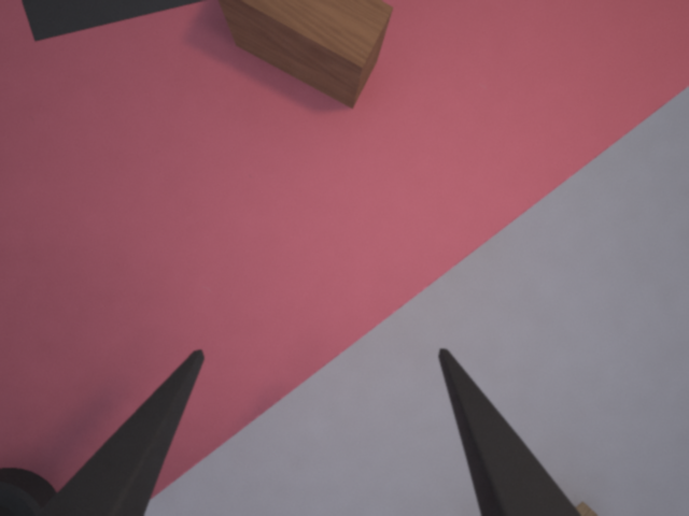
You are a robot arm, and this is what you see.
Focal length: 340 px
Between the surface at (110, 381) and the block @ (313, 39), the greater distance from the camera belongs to the surface at (110, 381).
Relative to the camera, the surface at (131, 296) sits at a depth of 292 mm.
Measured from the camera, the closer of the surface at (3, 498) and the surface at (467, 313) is the surface at (3, 498).
